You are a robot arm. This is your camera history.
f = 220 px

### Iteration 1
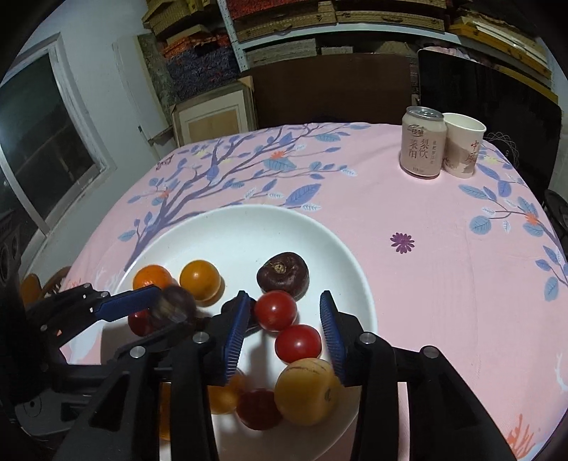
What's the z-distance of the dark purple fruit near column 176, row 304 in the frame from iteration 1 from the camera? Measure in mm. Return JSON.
{"answer_mm": 135}

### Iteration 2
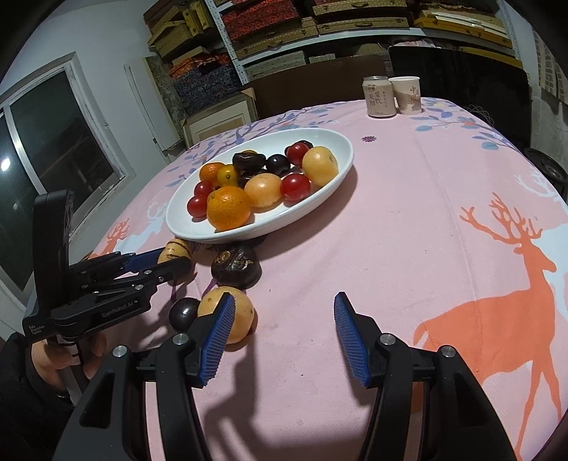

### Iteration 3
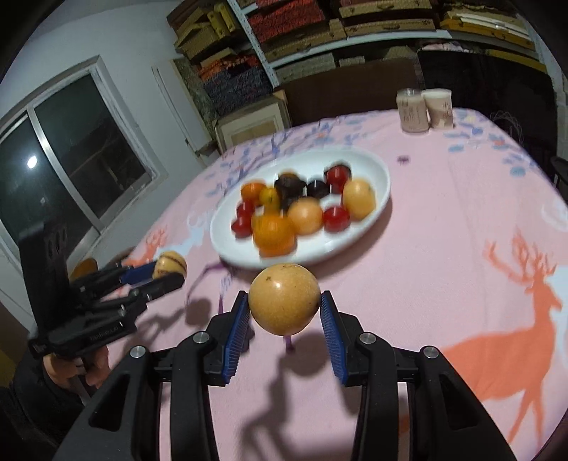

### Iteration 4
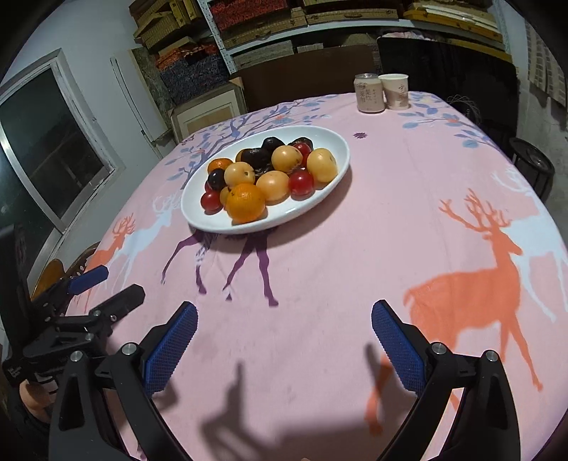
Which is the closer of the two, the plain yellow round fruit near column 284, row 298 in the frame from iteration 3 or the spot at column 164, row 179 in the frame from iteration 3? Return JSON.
{"answer": "plain yellow round fruit near column 284, row 298 in the frame from iteration 3"}
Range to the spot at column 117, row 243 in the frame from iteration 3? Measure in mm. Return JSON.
{"answer_mm": 1045}
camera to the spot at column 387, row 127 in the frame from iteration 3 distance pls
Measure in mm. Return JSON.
{"answer_mm": 419}
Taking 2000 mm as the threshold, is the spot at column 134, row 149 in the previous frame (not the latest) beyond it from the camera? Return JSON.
{"answer": false}
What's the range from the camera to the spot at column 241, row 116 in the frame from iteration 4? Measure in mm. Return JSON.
{"answer_mm": 627}
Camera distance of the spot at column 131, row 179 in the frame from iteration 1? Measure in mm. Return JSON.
{"answer_mm": 1112}
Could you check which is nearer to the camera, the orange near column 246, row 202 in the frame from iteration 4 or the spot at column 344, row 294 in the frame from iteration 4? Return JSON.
{"answer": "spot at column 344, row 294 in the frame from iteration 4"}
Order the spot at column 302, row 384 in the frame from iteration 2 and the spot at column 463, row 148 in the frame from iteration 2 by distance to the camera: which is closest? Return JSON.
{"answer": "spot at column 302, row 384 in the frame from iteration 2"}
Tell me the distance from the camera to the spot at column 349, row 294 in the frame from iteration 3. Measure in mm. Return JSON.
{"answer_mm": 192}
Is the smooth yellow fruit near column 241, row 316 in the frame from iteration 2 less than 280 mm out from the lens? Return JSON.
{"answer": true}
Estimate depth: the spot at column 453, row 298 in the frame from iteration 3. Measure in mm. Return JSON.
{"answer_mm": 141}
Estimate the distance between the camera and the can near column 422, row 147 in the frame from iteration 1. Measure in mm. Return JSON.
{"answer_mm": 221}
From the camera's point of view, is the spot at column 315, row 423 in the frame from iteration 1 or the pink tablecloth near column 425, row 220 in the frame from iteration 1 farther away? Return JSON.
{"answer": "pink tablecloth near column 425, row 220 in the frame from iteration 1"}
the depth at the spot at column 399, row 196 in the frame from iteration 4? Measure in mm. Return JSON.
{"answer_mm": 232}
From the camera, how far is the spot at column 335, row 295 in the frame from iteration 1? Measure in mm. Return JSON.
{"answer_mm": 162}
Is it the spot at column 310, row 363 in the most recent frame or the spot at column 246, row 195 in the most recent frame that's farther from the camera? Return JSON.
{"answer": "spot at column 246, row 195 in the most recent frame"}
